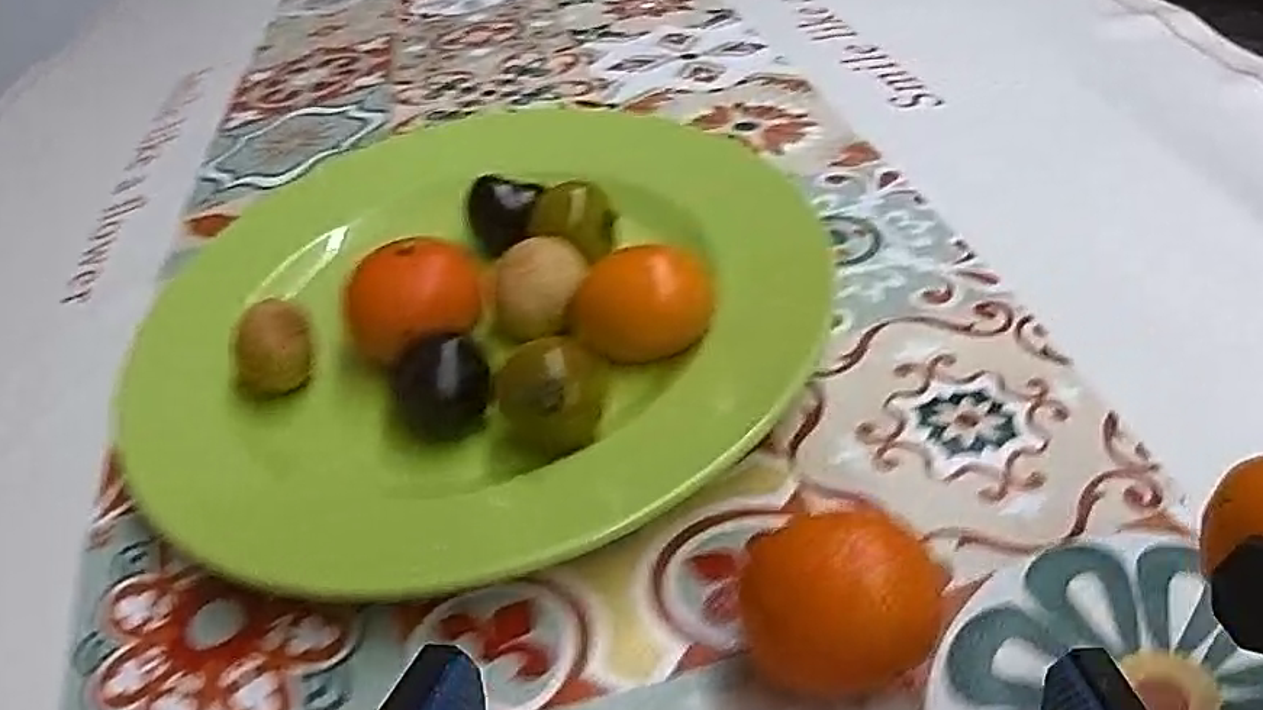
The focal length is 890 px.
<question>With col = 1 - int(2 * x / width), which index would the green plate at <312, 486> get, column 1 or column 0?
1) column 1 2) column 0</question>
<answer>1)</answer>
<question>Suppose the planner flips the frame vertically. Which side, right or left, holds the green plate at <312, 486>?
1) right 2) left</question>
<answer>2)</answer>
